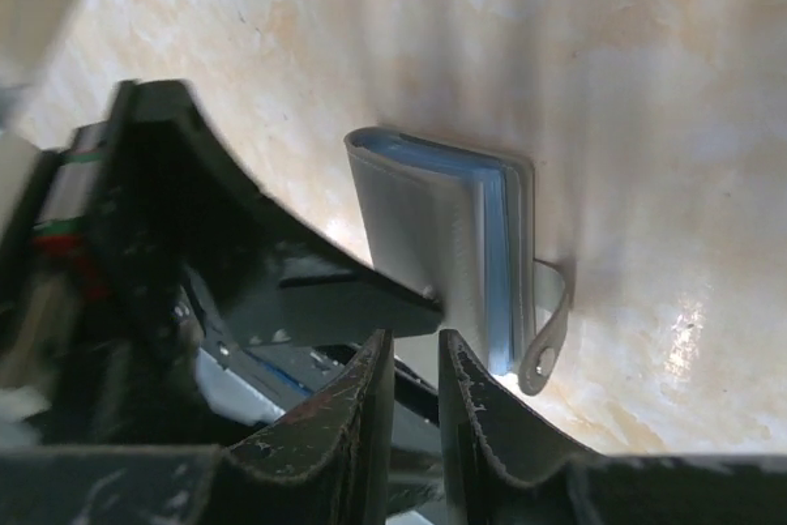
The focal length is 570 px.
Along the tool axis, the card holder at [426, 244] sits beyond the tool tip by 0.059 m.
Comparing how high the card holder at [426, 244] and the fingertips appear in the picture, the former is higher.
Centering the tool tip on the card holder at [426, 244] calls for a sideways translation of 0.002 m to the right.
